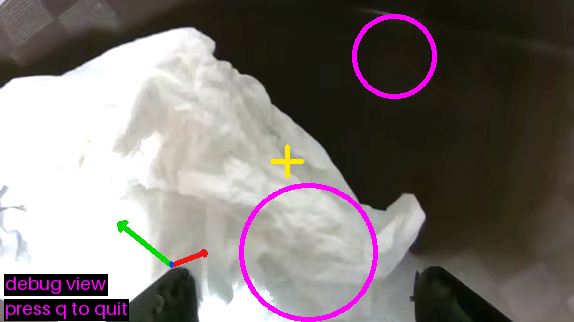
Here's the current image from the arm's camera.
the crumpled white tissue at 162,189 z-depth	0.091 m.
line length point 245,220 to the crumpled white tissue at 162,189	0.018 m.
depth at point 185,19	0.102 m.
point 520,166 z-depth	0.105 m.
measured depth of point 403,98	0.103 m.
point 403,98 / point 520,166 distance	0.033 m.
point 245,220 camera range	0.091 m.
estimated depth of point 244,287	0.092 m.
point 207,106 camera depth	0.090 m.
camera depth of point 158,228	0.092 m.
